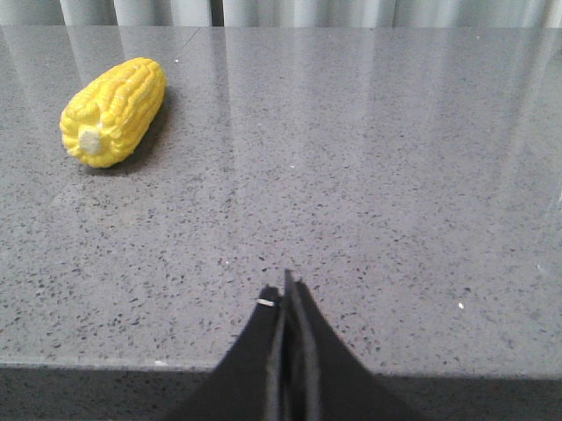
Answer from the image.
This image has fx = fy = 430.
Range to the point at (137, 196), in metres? Close to 0.274 m.
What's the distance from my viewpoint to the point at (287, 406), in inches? Depth: 3.8 in.
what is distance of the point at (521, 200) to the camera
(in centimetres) I'd estimate 27.0 cm.
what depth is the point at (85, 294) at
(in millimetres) The depth is 202 mm.
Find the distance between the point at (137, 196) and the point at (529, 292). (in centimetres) Straight line: 22.3 cm.
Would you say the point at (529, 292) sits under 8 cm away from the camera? no
